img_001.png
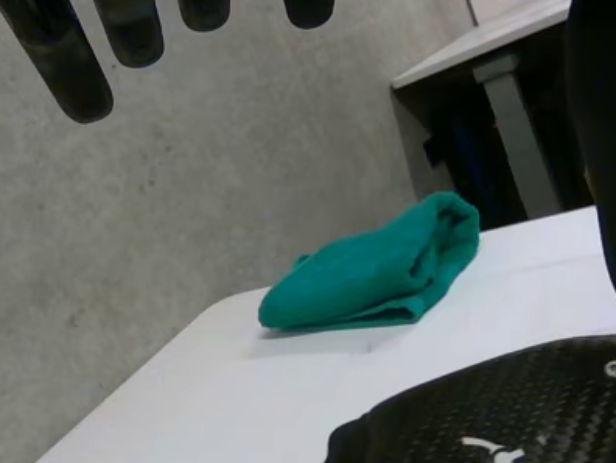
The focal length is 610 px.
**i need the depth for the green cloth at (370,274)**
60.6 centimetres

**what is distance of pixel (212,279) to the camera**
98.7 centimetres

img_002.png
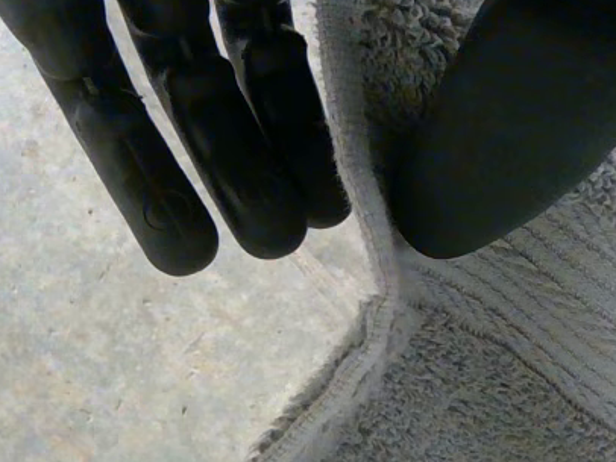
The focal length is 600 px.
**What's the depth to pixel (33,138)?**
62.6 centimetres

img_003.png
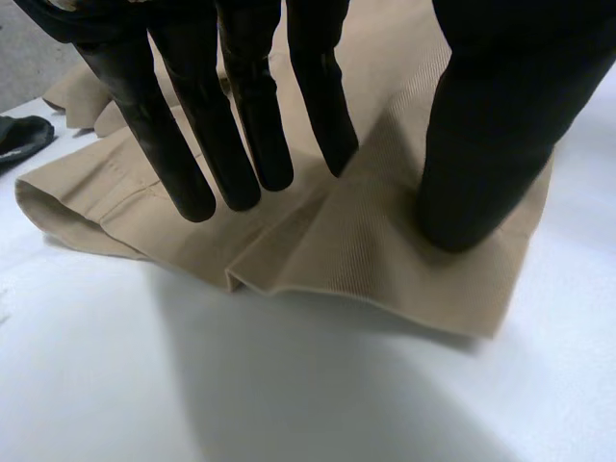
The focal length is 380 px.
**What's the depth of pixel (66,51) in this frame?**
60.7 centimetres

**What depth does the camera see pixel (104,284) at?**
17.2 centimetres

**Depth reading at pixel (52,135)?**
37.0 centimetres

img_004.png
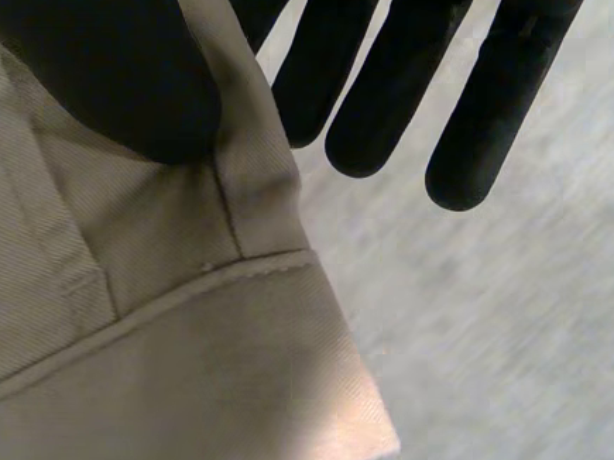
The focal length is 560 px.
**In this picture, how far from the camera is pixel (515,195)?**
63.9 centimetres

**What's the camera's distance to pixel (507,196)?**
64.2 centimetres

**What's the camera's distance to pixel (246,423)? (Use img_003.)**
11.8 centimetres

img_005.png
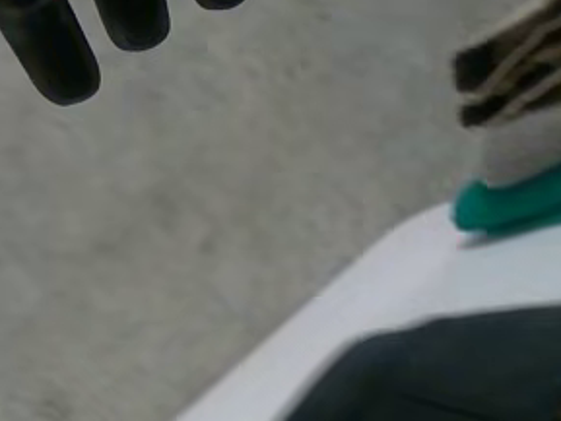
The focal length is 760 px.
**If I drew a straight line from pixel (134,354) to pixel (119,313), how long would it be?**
3.7 centimetres

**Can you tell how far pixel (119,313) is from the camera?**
66.4 centimetres

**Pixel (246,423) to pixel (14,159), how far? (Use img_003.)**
35.8 centimetres

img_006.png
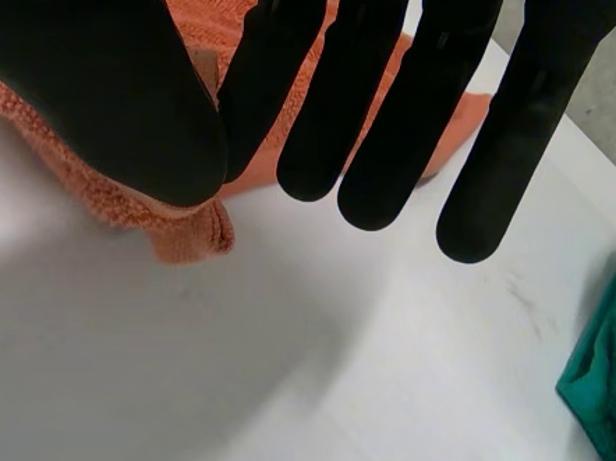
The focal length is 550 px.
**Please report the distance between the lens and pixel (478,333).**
25.6 centimetres

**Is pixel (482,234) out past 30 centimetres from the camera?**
no

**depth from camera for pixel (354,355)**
20.3 centimetres

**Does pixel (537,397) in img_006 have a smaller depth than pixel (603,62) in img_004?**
yes

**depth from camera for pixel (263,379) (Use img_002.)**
64.9 centimetres

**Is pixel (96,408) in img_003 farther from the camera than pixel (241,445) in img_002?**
no

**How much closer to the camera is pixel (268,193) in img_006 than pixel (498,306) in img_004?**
41.2 centimetres

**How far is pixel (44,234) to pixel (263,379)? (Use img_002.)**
27.1 centimetres

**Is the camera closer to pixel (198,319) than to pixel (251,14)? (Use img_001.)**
yes

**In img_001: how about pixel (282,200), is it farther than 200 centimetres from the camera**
no

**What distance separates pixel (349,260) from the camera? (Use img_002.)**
69.7 centimetres

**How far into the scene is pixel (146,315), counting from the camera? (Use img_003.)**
15.4 centimetres

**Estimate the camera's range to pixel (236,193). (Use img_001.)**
108.9 centimetres

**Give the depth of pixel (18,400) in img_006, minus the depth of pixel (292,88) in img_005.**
-71.1 centimetres

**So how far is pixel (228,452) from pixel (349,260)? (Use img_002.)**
25.3 centimetres

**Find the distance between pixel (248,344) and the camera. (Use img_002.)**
65.1 centimetres

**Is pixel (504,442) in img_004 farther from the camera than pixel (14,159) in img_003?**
yes

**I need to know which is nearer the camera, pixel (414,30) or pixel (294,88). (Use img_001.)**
pixel (294,88)

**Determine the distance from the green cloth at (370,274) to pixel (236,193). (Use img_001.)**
52.9 centimetres

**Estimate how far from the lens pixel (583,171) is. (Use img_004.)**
61.9 centimetres

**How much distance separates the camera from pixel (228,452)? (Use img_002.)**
62.7 centimetres

